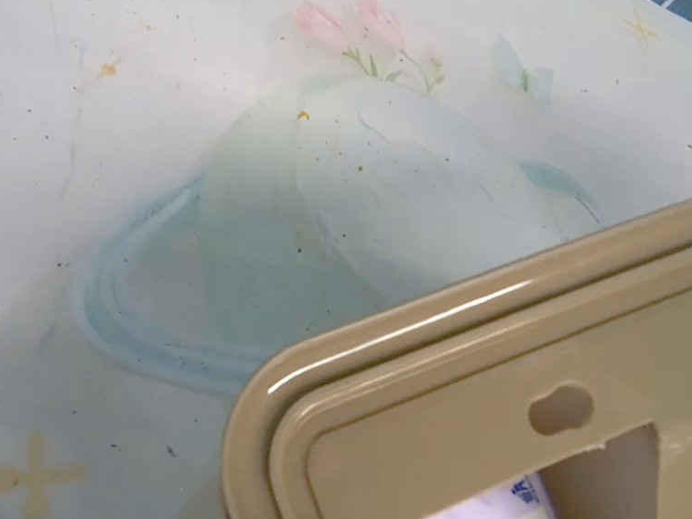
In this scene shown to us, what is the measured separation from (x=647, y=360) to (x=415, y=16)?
270 mm

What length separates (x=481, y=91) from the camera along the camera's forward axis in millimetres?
347

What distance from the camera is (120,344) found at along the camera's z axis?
0.191 meters

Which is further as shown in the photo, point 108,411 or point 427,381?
point 108,411

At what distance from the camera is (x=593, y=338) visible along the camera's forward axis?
112 mm

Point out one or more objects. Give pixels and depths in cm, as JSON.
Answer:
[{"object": "lid", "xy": [643, 308], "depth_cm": 11.5}]

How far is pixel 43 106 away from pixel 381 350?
6.69 inches

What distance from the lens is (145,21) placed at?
0.851 ft

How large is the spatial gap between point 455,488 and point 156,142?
17.9 cm

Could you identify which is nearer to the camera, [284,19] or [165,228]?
[165,228]

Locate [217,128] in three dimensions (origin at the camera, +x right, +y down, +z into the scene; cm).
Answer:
(-5.1, -4.4, 25.1)

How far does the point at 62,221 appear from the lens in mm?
202

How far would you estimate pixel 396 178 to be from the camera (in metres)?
0.287

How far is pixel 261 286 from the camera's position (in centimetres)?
22.7

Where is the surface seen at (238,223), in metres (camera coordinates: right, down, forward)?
(-0.041, -0.010, 0.235)

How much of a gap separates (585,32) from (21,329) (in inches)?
14.88

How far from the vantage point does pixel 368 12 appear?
1.085ft

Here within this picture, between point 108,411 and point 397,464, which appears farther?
point 108,411
